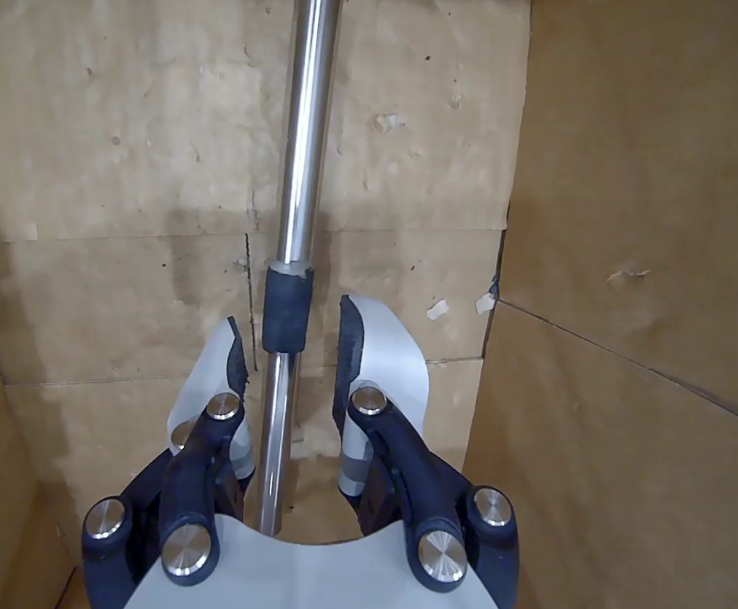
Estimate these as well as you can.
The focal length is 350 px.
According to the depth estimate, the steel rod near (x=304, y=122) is 5 inches from the camera.
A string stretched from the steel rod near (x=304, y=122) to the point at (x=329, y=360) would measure 4 inches.
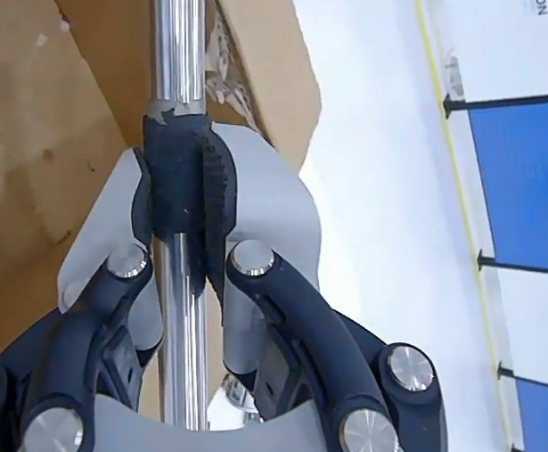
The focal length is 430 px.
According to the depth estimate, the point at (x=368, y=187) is 84 inches from the camera.
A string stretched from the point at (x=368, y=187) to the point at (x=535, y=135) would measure 63 inches.
